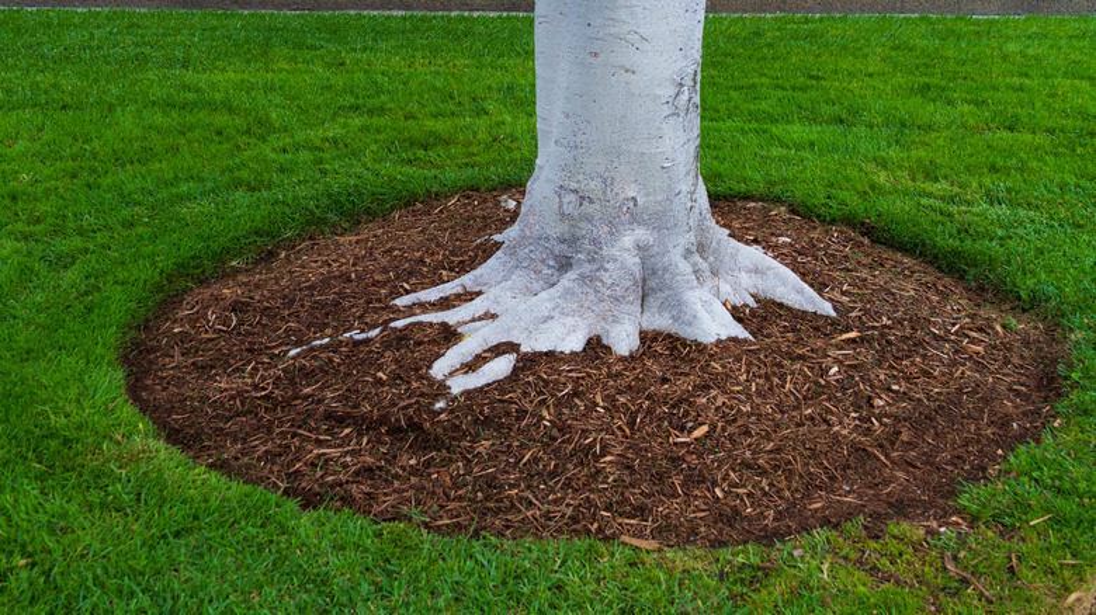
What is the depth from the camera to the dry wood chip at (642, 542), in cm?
268.0
